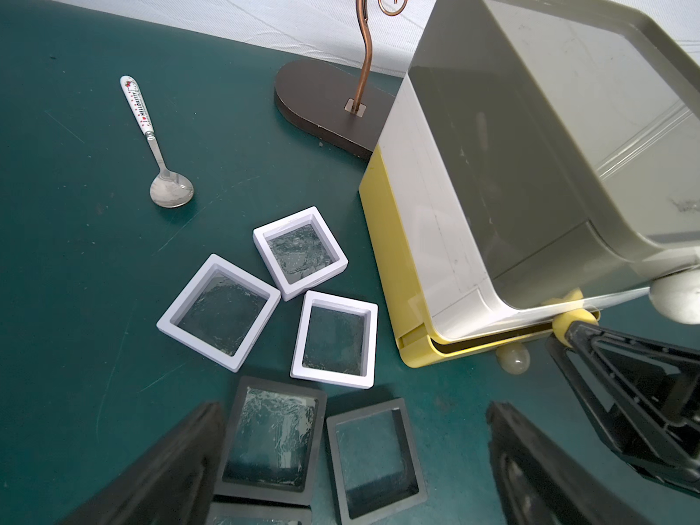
How far away does the spoon at pixel (158, 150) sit from the point where this was shot?
Answer: 297 mm
For this image, determine the depth of the spot at pixel (486, 200).
Answer: 163 mm
Can you tell me which is farther away, the spot at pixel (644, 208) or the spot at pixel (215, 508)?
Answer: The spot at pixel (215, 508)
Say how much deeper the spot at pixel (171, 34) sits than the spot at pixel (525, 332).
Answer: 127 mm
Give the depth of the spot at pixel (170, 167) relative to the camera.
Answer: 301 mm
